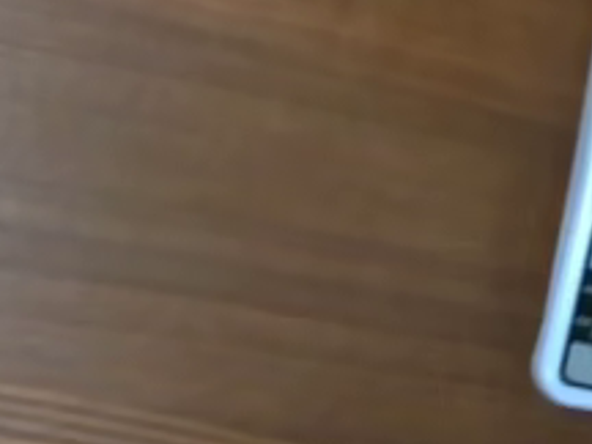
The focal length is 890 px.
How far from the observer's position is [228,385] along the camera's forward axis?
278 millimetres

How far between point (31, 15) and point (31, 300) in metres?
0.084

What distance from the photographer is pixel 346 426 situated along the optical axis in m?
0.281

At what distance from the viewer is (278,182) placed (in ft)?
0.931

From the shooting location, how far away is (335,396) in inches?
11.06

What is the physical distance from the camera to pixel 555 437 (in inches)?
11.27

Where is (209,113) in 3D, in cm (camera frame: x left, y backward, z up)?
(2.5, -28.3, 3.3)

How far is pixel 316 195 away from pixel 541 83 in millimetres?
85

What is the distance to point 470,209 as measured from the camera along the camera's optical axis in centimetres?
28.9

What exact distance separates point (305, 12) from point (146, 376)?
123mm

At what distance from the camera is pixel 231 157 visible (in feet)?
0.929

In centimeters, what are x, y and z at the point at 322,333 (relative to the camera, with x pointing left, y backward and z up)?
(-0.9, -28.2, -3.5)

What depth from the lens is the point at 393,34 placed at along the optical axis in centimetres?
29.0

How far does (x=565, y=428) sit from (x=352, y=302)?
85 mm

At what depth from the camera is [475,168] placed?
0.290 meters

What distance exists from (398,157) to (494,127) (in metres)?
0.034

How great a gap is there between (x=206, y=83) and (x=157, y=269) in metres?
0.059

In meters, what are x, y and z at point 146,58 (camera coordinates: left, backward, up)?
(0.044, -0.283, 0.049)
